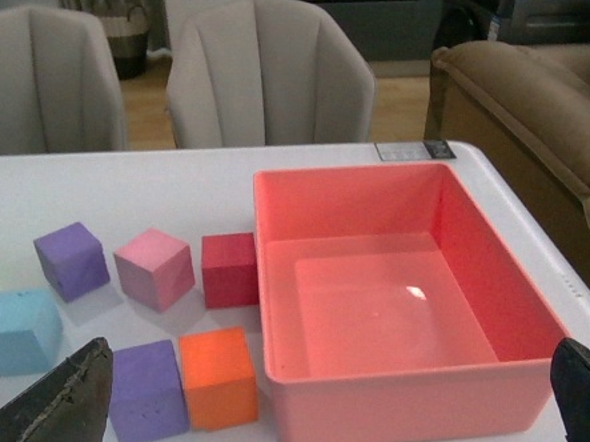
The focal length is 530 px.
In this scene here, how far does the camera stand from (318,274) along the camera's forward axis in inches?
25.19

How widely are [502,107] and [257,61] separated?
0.62 m

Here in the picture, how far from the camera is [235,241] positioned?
0.59 meters

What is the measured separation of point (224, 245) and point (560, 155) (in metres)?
0.81

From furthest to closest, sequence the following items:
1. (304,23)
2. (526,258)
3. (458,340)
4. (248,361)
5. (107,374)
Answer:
(304,23)
(526,258)
(458,340)
(248,361)
(107,374)

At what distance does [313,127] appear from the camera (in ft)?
3.84

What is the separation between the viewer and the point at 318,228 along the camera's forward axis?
0.69 m

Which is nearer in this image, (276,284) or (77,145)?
(276,284)

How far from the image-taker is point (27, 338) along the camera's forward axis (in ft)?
1.57

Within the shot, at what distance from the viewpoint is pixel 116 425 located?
42.7 cm

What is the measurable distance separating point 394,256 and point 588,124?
2.213ft

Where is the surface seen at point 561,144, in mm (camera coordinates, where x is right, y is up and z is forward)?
(544, 156, 1089)

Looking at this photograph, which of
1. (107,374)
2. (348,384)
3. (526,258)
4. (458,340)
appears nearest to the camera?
(107,374)

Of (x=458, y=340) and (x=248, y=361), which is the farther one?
(x=458, y=340)

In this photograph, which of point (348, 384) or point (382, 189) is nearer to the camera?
point (348, 384)

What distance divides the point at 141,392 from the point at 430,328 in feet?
1.00

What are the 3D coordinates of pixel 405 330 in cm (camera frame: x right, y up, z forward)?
(11.7, -11.7, 56.2)

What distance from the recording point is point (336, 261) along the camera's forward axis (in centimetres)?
66.0

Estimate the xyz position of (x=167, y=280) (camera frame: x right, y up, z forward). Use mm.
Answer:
(-140, -65, 577)

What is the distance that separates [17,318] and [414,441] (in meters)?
0.37

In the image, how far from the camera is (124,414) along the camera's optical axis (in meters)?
0.42

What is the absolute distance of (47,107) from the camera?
117.2cm

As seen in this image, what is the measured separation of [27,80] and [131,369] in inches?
37.35
